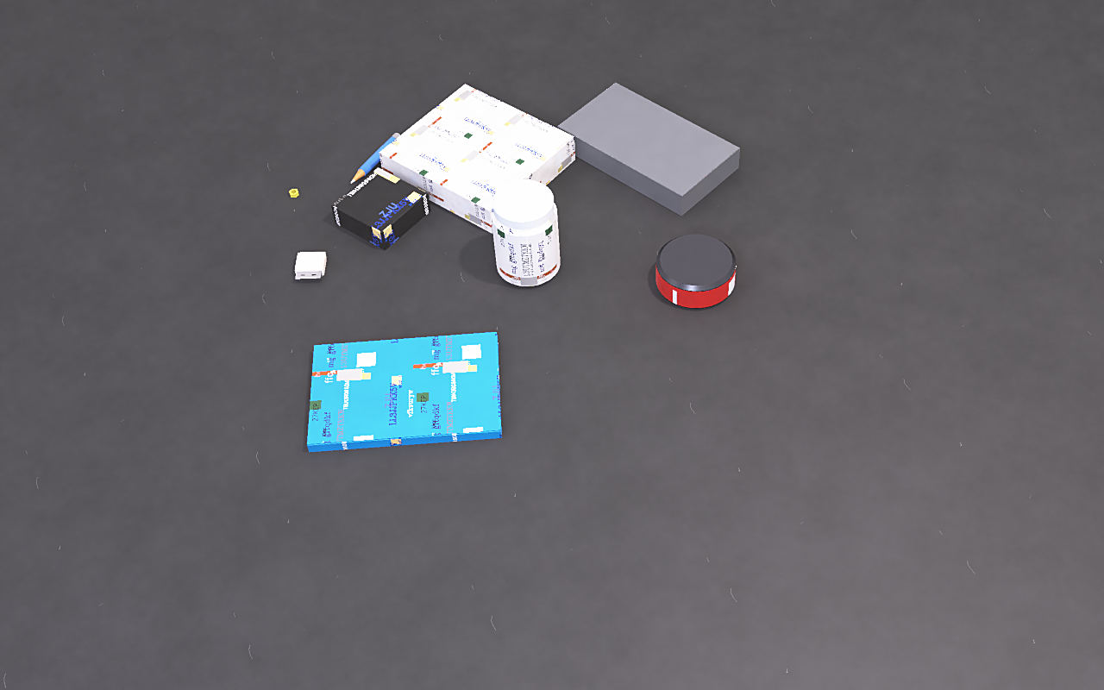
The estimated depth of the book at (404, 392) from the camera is 1.46 meters.
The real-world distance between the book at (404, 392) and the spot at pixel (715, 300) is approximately 0.34 meters.
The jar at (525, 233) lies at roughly 1.50 meters from the camera.
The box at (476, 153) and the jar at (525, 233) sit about 0.20 meters from each other.
